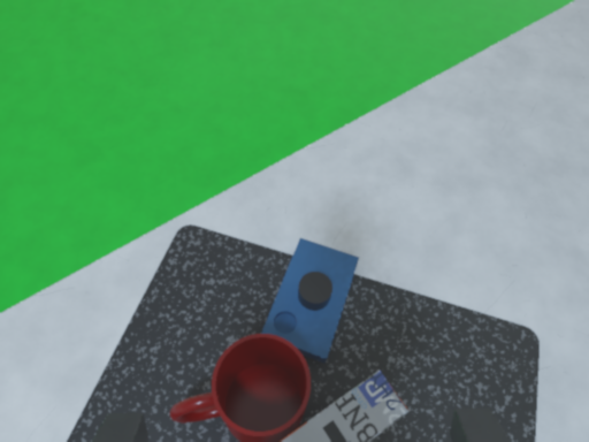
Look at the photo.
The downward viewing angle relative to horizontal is 59 deg.
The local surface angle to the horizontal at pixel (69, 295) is 0 deg.
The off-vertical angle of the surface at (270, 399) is 90 deg.
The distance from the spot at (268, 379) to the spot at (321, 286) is 10 centimeters.
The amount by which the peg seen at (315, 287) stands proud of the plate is 2 centimeters.
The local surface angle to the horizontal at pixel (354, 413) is 0 deg.
